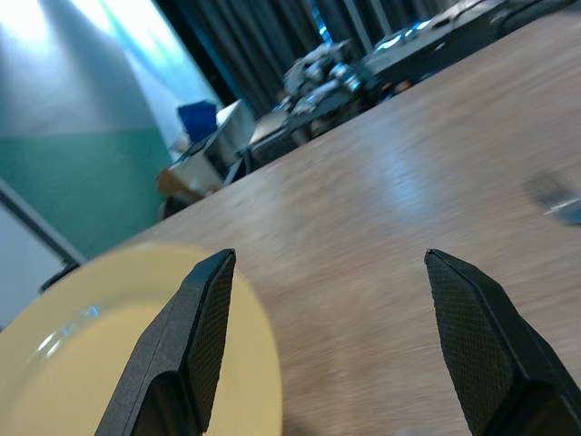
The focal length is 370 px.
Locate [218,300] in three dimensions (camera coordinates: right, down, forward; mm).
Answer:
(-18, 21, 89)

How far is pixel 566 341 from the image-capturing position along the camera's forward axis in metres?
0.182

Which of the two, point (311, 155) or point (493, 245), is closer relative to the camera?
point (493, 245)

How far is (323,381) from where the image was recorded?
9.43 inches

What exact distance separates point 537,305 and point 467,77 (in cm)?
45.2

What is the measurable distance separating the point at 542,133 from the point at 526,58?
0.740 feet

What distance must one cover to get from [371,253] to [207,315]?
0.861 feet

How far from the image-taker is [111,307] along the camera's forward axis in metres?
0.226

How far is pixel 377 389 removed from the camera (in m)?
0.216

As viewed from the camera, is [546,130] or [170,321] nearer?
[170,321]

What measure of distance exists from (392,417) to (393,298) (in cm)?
8.9

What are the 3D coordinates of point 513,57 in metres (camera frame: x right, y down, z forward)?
(0.319, -0.222, 0.523)

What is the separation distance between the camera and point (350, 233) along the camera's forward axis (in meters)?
0.370

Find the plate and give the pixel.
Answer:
[86, 372]

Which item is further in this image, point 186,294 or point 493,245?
point 493,245

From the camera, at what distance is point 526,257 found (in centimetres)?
23.5

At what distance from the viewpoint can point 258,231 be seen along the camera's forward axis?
489mm

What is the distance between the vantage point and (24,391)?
218mm
